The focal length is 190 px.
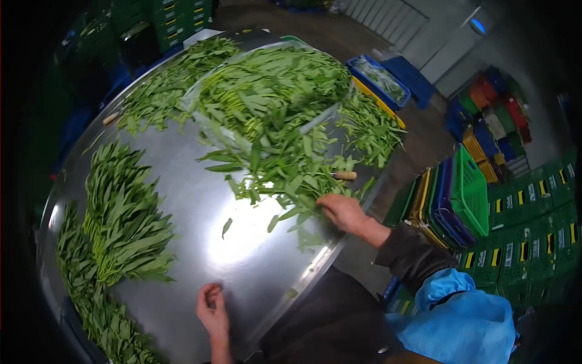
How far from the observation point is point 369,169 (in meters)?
0.70

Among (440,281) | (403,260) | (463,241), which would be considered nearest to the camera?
(440,281)

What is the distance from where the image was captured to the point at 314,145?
639 mm

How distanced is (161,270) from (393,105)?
5.904 ft

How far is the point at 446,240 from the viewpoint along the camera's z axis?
1.06m

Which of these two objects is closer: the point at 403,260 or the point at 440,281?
the point at 440,281

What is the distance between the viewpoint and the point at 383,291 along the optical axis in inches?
55.90

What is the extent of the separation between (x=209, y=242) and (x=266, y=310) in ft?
0.83

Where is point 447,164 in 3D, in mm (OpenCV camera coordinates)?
(1157, -163, 1212)

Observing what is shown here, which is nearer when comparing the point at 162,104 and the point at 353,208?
the point at 353,208

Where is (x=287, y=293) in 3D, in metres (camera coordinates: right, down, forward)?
(-0.057, 0.314, 0.470)

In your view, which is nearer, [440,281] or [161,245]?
[440,281]

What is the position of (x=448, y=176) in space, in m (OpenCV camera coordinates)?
(1.044, -0.051, 1.083)

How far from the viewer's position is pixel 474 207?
117.6 centimetres

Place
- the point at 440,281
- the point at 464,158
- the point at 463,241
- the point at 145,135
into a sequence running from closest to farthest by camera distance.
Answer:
1. the point at 440,281
2. the point at 145,135
3. the point at 463,241
4. the point at 464,158

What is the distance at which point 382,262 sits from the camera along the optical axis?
0.35 metres

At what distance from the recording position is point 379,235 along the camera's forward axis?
1.323 feet

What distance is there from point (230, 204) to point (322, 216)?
0.902ft

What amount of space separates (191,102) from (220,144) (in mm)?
228

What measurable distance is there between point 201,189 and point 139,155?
294 millimetres

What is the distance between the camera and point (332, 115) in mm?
731

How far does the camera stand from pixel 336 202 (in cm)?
45.1

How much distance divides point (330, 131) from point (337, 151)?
8.3 cm
